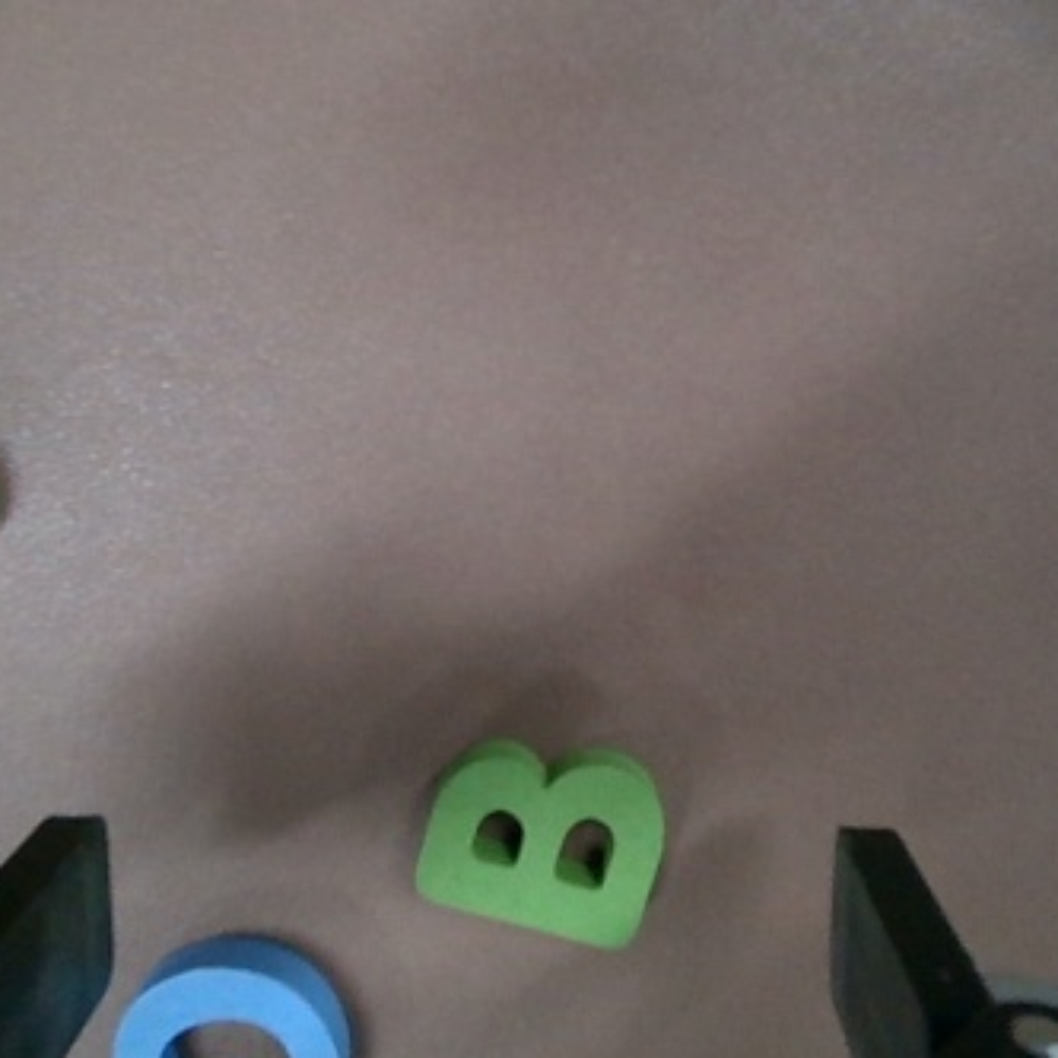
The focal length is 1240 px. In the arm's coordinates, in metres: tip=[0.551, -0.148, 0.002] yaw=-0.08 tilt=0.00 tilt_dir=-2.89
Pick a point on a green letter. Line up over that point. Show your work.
Green letter: pixel (522, 881)
Where the gripper would land: (472, 886)
Gap right in the image ≈ 0.007 m
Gap up in the image ≈ 0.002 m
Image right, in the arm's axes = (cos(yaw), sin(yaw)) = (cos(-0.08), sin(-0.08)) = (0.997, -0.080)
Image up, in the arm's axes = (-sin(yaw), cos(yaw)) = (0.080, 0.997)
Move = gap right * image right + gap up * image up = 0.007 * (0.997, -0.080) + 0.002 * (0.080, 0.997) = (0.007, 0.001) m
Target = tip + move = (0.551, -0.148) + (0.007, 0.001) = (0.558, -0.147) m
Distance to move = sqrt(0.007^2 + 0.001^2) = 0.007 m
Lined up to begin with (within 0.02 m)? 0.007 < 0.02, so yes
